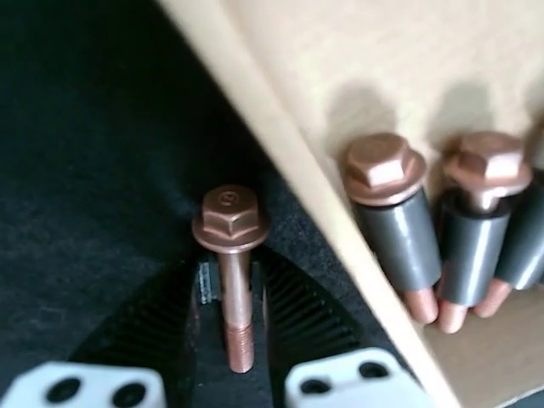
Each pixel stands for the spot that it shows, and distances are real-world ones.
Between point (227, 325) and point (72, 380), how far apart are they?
71mm

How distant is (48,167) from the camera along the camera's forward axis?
11.8 centimetres

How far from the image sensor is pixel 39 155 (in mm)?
116

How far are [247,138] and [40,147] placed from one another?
0.061 metres

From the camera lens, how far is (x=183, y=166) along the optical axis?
4.87 inches

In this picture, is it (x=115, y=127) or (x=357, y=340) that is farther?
(x=115, y=127)

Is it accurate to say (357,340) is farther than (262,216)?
No

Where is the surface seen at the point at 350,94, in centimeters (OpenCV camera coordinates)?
(2.2, -2.7, 10.0)

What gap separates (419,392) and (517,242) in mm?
74

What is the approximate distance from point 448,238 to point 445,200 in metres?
0.012

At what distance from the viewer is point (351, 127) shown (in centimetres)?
10.3

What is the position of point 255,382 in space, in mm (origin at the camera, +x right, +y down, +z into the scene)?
(-5, 93, 195)

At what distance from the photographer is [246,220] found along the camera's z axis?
108 millimetres

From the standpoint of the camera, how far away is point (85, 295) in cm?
14.7

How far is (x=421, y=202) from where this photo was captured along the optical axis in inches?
4.00

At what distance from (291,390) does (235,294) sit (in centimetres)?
5.3

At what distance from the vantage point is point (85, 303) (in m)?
0.149

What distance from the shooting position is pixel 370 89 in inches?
3.97

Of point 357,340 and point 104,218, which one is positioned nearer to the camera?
point 357,340

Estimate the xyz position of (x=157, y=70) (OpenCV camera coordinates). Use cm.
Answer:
(-2.9, -3.5, 10.7)
